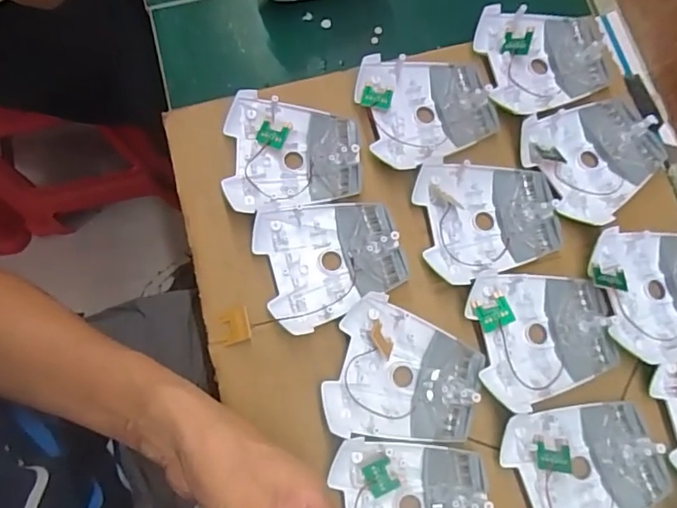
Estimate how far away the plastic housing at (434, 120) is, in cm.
44.8
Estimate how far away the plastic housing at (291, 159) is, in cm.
44.1
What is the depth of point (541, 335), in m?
0.398
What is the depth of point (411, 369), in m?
0.388
